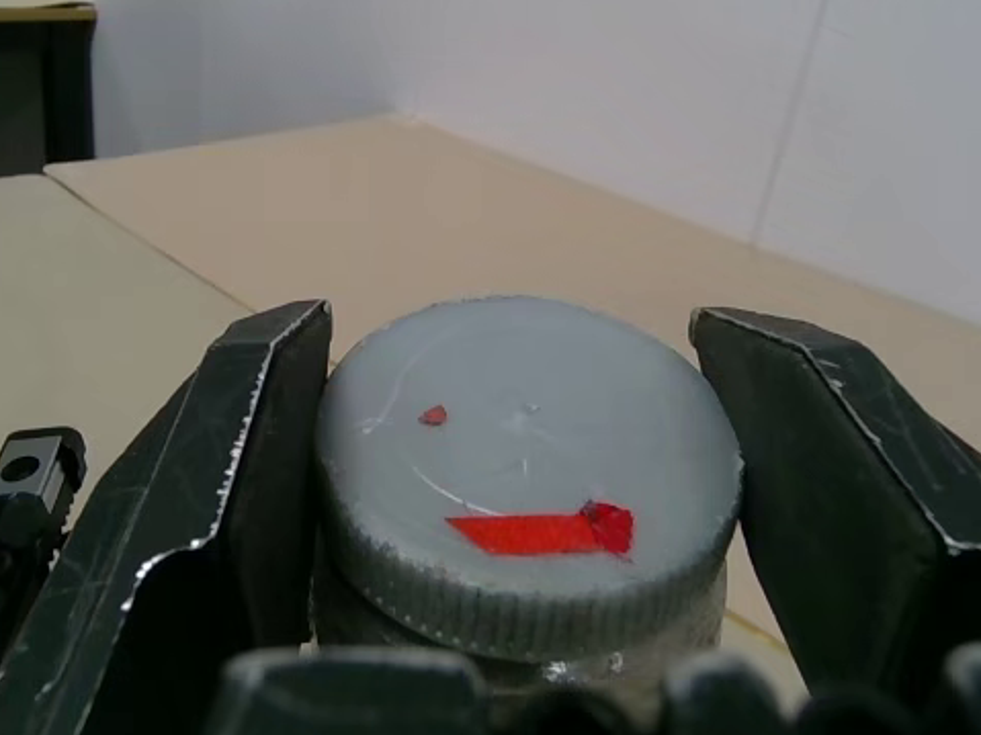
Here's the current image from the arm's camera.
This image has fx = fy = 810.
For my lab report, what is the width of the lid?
0.040m

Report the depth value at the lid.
0.077m

